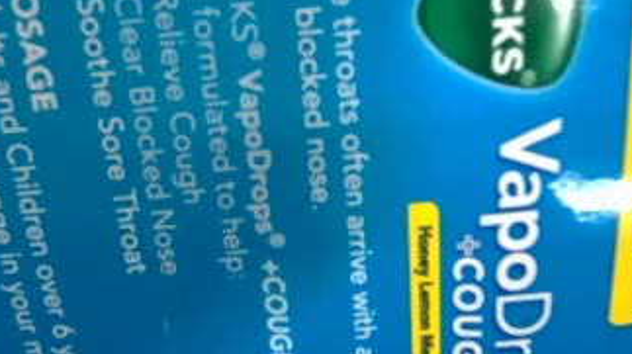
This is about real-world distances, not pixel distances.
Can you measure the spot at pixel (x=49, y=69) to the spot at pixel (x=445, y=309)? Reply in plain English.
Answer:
The distance of the spot at pixel (x=49, y=69) from the spot at pixel (x=445, y=309) is about 3.5 cm.
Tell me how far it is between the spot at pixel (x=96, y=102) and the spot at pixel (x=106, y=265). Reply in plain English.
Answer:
Taking depth into account, the spot at pixel (x=96, y=102) and the spot at pixel (x=106, y=265) are 1.3 cm apart.
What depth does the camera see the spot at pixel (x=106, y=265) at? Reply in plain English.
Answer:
The distance from the camera to the spot at pixel (x=106, y=265) is 5.0 cm.
